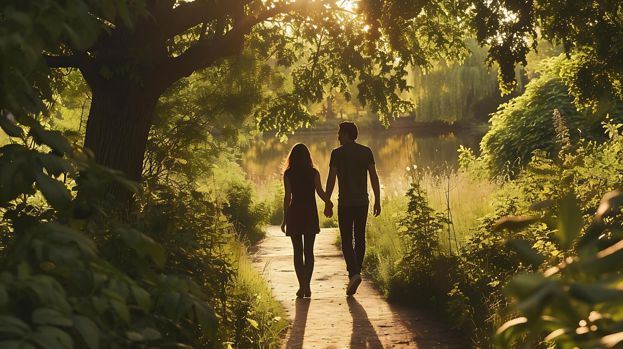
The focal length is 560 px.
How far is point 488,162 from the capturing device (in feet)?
50.7

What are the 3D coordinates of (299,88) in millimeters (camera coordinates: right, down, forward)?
(-192, -1403, 9211)

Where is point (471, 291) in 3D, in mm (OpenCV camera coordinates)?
(1663, 1216, 5863)

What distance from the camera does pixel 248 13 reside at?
8391 millimetres

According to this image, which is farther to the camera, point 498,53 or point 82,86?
point 82,86

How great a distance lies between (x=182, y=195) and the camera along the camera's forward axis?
443 centimetres

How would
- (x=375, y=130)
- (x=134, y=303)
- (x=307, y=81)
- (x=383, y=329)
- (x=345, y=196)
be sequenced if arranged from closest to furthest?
(x=134, y=303)
(x=383, y=329)
(x=345, y=196)
(x=307, y=81)
(x=375, y=130)

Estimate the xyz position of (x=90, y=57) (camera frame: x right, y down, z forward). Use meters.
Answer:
(-2.32, -1.22, 5.90)

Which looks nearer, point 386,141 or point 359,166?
point 359,166

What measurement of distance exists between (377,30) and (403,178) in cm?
710

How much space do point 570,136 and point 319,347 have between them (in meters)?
12.1

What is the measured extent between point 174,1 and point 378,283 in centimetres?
468

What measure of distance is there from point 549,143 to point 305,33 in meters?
8.63

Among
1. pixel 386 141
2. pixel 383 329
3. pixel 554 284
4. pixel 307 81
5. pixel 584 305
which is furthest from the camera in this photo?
pixel 386 141

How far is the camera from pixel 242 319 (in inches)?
199

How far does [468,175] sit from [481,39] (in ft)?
30.7

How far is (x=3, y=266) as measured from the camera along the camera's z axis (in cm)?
176

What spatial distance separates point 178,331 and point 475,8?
6609 mm

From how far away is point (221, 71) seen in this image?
950 centimetres

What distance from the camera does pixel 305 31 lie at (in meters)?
8.55

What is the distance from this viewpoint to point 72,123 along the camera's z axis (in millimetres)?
10305

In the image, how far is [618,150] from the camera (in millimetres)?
6340
